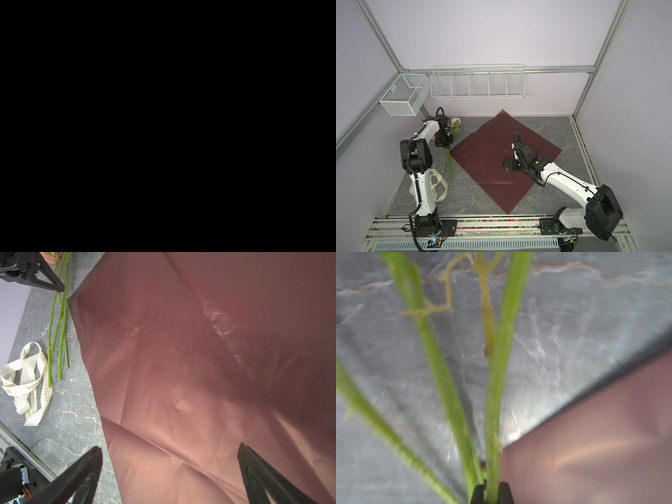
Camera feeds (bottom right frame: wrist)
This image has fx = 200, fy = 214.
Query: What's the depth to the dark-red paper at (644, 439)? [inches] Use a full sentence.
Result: The range from the camera to the dark-red paper at (644, 439) is 4.5in.
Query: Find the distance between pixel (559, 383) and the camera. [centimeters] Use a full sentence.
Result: Pixel (559, 383) is at a depth of 10.0cm.
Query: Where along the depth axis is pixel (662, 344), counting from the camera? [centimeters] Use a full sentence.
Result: Pixel (662, 344) is at a depth of 9.5cm.
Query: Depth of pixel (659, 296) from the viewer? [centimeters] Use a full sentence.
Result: From where the picture was taken, pixel (659, 296) is about 8.7cm away.
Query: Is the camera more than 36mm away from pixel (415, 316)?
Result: Yes
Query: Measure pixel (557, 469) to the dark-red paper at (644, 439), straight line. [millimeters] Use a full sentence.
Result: distance from pixel (557, 469) to the dark-red paper at (644, 439) is roughly 49mm
